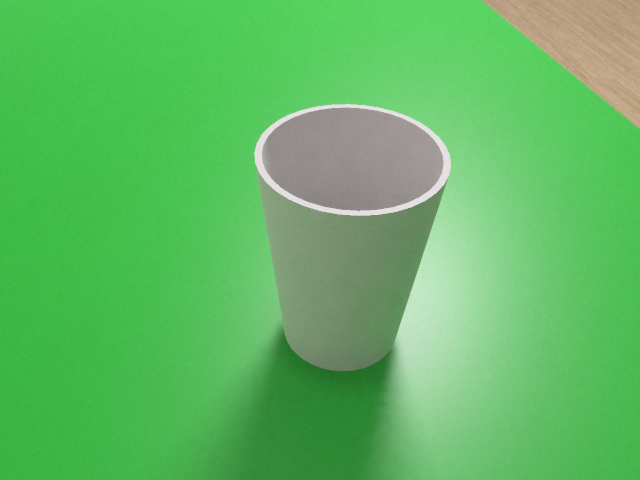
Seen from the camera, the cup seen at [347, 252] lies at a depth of 29.5 cm.
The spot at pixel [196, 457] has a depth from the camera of 31.9 cm.
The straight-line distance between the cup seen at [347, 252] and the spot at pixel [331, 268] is 1.2 cm.
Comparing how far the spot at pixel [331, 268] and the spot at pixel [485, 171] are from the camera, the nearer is the spot at pixel [331, 268].
